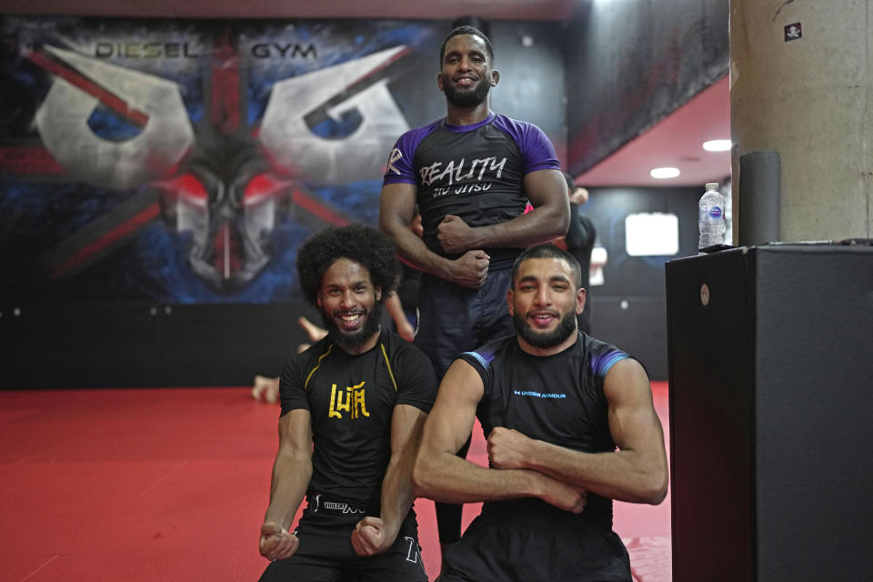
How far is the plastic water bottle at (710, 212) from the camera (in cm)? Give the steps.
Edges: (712, 182), (712, 247)
Physical size ≈ 20.5 cm
Size in the image = 247 - 182 = 65 px
Focal length ≈ 700 px
Depth = focal length * physical size / size in the image = 700 * 20.5 / 65 = 220.8 cm
